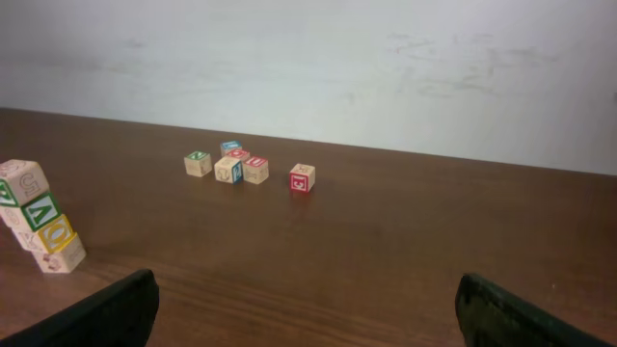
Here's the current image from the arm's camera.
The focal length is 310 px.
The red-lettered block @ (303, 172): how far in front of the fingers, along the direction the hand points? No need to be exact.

36 centimetres

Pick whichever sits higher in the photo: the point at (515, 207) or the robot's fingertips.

the point at (515, 207)

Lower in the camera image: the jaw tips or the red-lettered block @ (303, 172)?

the jaw tips

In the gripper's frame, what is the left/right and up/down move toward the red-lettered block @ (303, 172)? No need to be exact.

1 centimetre left, 12 centimetres down

